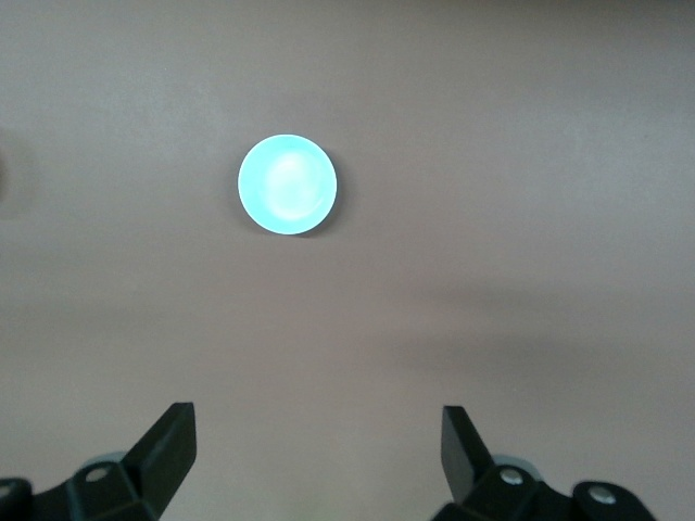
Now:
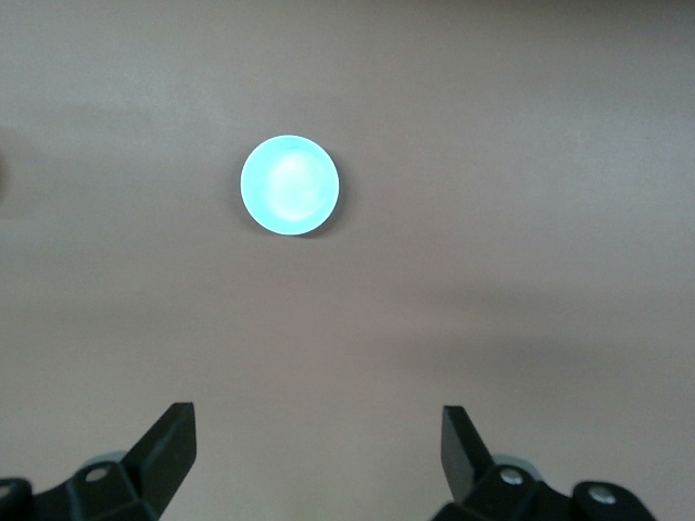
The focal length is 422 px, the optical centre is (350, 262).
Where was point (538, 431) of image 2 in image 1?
[537, 430]
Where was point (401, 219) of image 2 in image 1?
[399, 218]
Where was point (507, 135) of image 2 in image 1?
[505, 133]
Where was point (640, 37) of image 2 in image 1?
[638, 34]
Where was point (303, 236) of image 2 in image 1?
[301, 235]
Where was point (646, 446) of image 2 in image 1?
[647, 445]
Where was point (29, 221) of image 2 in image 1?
[27, 222]
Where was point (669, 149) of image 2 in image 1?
[668, 146]
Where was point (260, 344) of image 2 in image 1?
[258, 344]
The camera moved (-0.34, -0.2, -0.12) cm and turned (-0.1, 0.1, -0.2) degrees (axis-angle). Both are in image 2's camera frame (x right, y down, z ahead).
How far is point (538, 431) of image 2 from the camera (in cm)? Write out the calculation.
Match in image 1: (537, 430)
Lens distortion: small
Corrected for the turn = (537, 430) rotated by (0.1, -0.1, 0.2) degrees = (535, 430)
Parallax in x = 535 - 538 = -3 px, too small to triangulate
Depth by eye ≈ 58.9 cm
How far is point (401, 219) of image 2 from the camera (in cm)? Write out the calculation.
Match in image 1: (399, 218)
Lens distortion: small
Corrected for the turn = (399, 218) rotated by (0.1, -0.1, 0.2) degrees = (398, 217)
Parallax in x = 398 - 401 = -3 px, too small to triangulate
Depth by eye ≈ 55.4 cm
